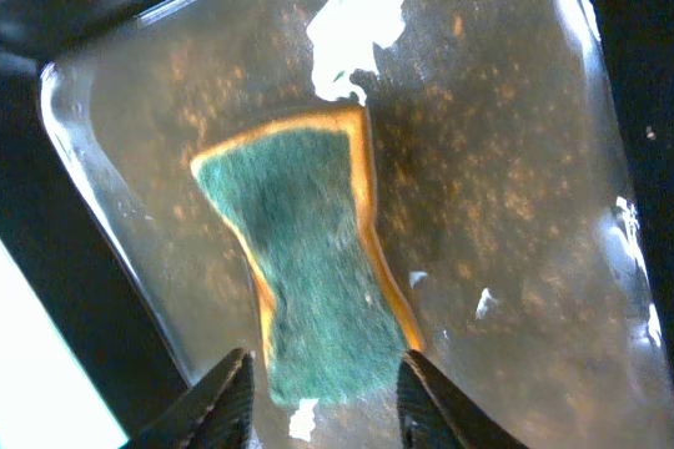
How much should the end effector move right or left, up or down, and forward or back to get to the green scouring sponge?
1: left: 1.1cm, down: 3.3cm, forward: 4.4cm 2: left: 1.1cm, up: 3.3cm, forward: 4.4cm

2

